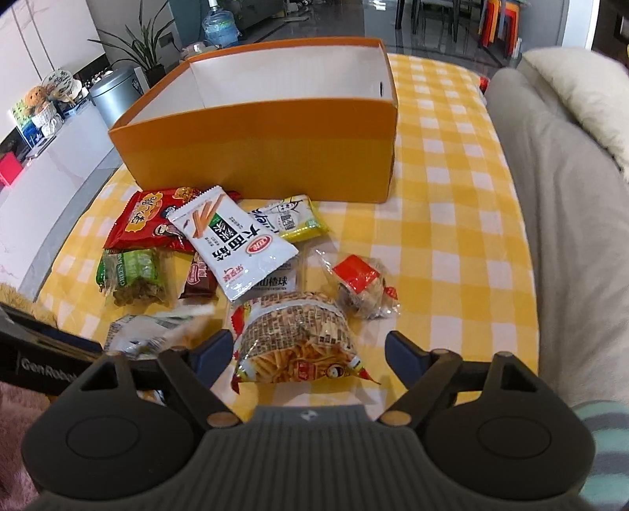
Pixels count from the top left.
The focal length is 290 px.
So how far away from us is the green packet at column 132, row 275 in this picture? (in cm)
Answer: About 22.5 cm.
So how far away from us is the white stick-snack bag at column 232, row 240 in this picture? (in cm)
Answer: About 23.3 cm.
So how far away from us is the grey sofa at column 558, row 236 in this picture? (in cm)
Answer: About 34.7 cm.
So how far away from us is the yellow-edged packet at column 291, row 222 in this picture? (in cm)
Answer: About 25.2 cm.
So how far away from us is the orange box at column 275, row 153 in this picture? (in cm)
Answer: About 25.2 cm.
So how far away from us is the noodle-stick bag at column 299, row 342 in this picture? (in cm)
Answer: About 16.2 cm.
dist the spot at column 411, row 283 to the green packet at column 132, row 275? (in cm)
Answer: About 24.1 cm.
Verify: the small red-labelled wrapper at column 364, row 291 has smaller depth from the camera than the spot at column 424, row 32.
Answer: Yes.
